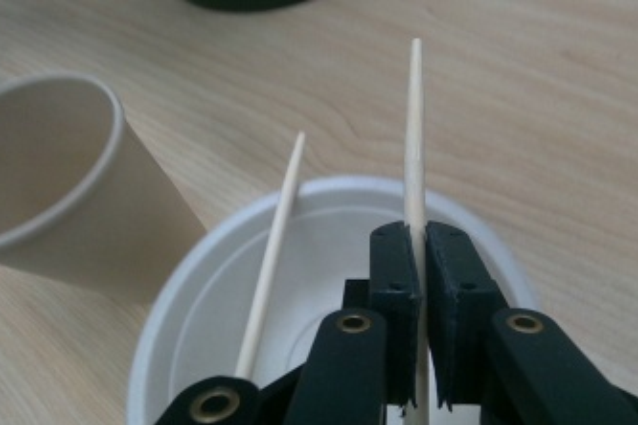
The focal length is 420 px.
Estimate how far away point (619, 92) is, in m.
0.222
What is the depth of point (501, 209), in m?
0.199
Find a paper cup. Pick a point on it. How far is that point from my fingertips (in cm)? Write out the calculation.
Where the fingertips would meet: at (413, 253), depth ~ 11.2 cm
Paper cup: at (52, 182), depth ~ 17.8 cm
Ahead = object depth - fingertip depth = 17.8 - 11.2 = 6.6 cm
Right of the fingertips ~ -15.0 cm
Down from the fingertips ~ -2.7 cm
Distance = sqrt(ahead**2 + right**2 + down**2) = sqrt(6.6**2 + (-15.0)**2 + (-2.7)**2) = 16.6 cm
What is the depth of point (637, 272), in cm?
17.8
